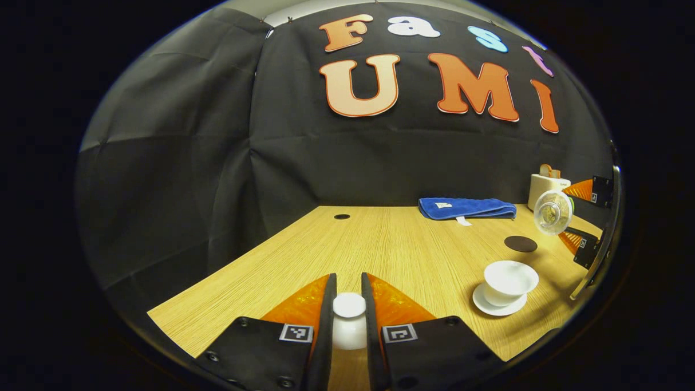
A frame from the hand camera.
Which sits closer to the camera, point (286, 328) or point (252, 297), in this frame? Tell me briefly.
Between point (286, 328) and point (252, 297), the one that comes first in depth is point (286, 328).
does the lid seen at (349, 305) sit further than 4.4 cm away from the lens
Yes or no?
yes
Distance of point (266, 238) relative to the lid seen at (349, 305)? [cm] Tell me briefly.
The segment joining the lid seen at (349, 305) and point (266, 238) has a length of 78.7 cm.
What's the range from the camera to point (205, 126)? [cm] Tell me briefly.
Point (205, 126) is at a depth of 42.4 cm.
